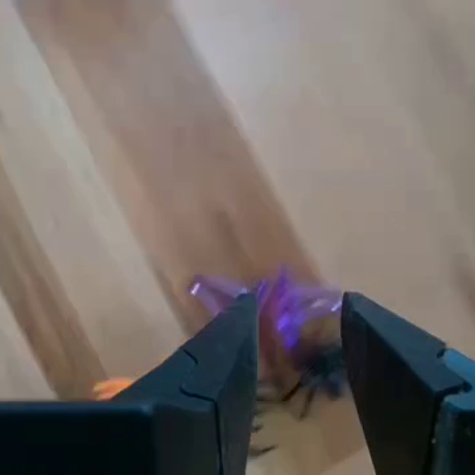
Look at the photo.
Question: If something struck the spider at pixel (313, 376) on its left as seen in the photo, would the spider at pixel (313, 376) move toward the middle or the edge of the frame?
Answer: the edge

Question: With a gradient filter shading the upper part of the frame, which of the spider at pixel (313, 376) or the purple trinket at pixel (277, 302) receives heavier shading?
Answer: the purple trinket

